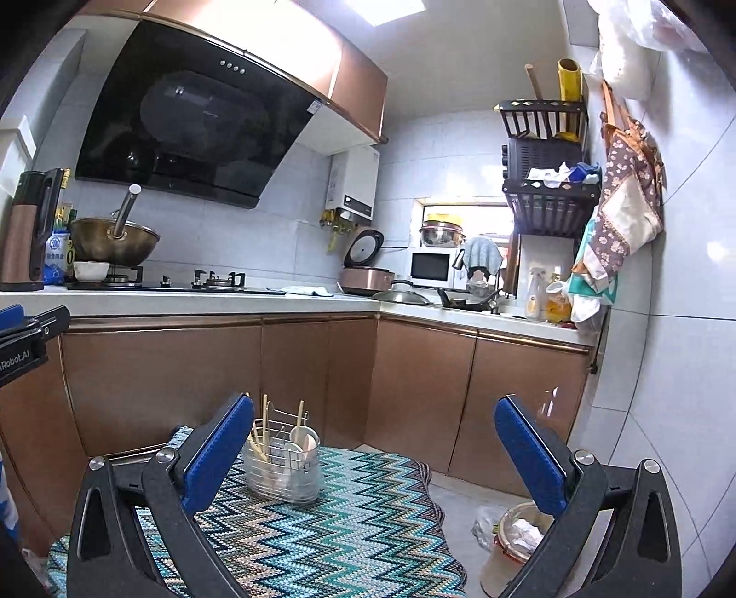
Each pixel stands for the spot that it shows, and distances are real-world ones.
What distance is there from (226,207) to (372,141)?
0.83 m

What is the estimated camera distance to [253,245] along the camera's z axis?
1.29 m

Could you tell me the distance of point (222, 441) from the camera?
8.4cm

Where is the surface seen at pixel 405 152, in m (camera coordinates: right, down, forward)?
(0.225, -1.152, 1.802)

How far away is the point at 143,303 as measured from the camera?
0.46 meters

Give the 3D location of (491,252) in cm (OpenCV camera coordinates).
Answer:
(58.9, -30.8, 133.1)

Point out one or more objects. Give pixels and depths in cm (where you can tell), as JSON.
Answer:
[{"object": "tabletop", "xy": [368, 528], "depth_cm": 37.7}, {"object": "small waste bin", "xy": [514, 538]}, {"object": "utensil holder", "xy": [283, 474], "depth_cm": 40.7}, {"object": "brown kitchen cabinets", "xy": [318, 368], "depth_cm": 98.2}, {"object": "pale spoon", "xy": [305, 439], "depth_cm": 43.8}]

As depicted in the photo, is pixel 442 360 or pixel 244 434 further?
pixel 442 360

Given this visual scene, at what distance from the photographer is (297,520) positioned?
374 millimetres

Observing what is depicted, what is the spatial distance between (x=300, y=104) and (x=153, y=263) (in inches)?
34.84

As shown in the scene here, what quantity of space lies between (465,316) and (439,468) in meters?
0.68

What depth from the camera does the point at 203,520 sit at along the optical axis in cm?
30.7

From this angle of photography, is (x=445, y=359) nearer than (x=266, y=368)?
No

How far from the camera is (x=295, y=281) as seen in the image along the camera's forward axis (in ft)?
5.08

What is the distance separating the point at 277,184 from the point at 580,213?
4.824ft

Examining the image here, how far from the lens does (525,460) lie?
3.36 inches

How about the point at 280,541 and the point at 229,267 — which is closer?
the point at 280,541

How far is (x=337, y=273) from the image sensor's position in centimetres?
182.2
